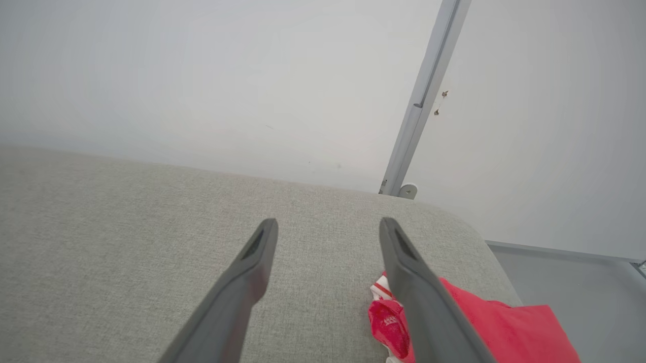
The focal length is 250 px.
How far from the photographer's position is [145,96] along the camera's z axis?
462mm

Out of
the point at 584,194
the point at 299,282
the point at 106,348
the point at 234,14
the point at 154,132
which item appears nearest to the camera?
the point at 106,348

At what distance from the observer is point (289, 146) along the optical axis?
0.526 m

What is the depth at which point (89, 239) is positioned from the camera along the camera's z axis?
0.238m

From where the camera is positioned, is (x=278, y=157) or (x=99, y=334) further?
(x=278, y=157)

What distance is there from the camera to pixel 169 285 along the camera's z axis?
8.50 inches

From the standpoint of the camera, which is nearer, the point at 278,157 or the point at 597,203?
the point at 278,157

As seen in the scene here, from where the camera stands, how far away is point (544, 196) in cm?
70.7

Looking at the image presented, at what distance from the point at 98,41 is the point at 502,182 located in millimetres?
943

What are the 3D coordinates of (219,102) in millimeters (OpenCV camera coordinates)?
(-196, -150, 472)

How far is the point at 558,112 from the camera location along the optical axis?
567 mm

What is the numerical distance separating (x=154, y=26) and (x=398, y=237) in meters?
0.510

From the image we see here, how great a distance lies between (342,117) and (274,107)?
5.22 inches

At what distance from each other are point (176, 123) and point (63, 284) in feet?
1.194

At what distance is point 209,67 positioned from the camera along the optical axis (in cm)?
43.6

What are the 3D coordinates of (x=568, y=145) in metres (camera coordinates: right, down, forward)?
(0.623, -0.092, 0.616)

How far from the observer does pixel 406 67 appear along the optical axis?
0.443m

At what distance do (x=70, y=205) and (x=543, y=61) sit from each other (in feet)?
2.724

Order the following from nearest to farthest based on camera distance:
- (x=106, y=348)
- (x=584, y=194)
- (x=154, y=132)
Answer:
(x=106, y=348), (x=154, y=132), (x=584, y=194)

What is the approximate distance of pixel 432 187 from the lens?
0.680m

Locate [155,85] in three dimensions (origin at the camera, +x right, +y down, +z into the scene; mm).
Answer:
(-308, -176, 452)

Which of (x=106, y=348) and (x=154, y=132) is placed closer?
(x=106, y=348)

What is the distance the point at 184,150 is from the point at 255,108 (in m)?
0.186
